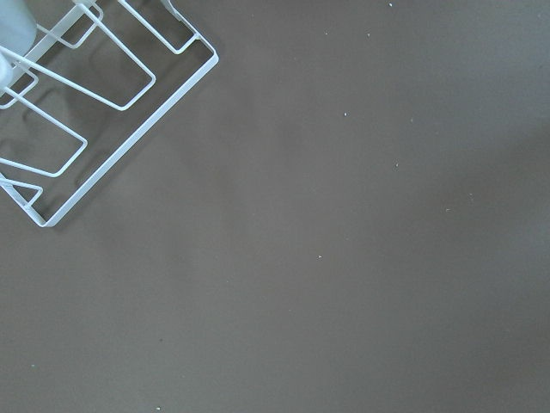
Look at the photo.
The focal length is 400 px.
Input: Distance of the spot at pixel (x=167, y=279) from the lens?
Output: The spot at pixel (x=167, y=279) sits about 36.9 cm away.
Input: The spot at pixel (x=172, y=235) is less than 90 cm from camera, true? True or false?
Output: True
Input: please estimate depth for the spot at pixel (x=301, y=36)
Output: Maybe 37.3 cm.
